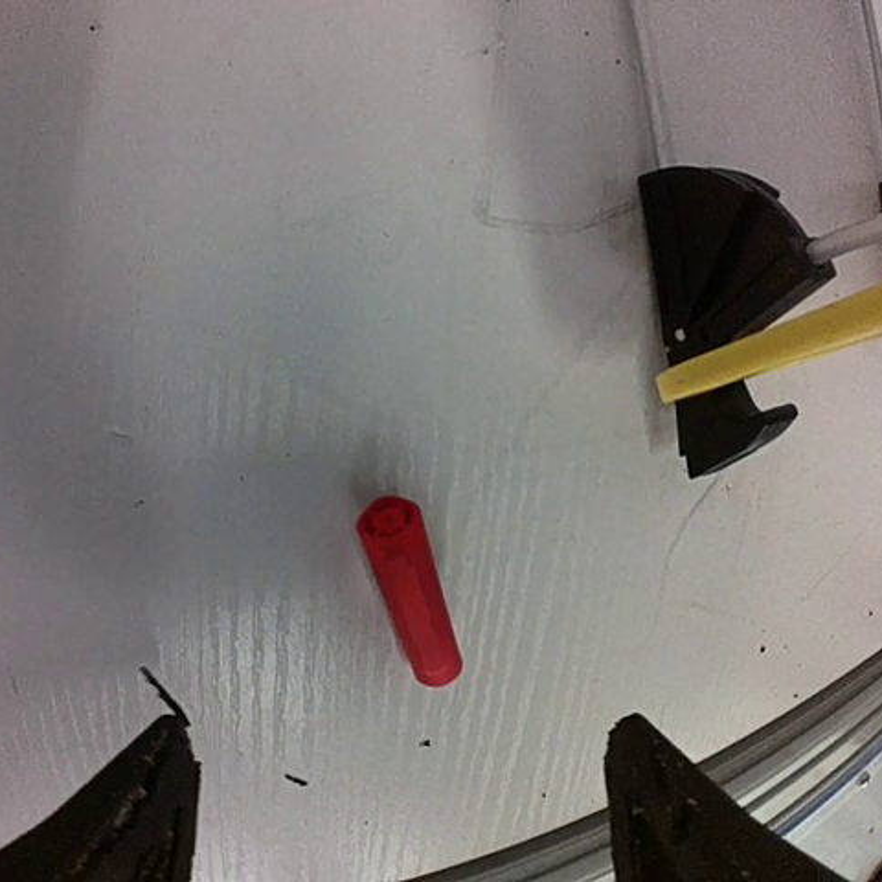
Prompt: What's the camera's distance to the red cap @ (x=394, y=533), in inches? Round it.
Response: 5

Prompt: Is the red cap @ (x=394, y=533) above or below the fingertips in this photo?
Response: above

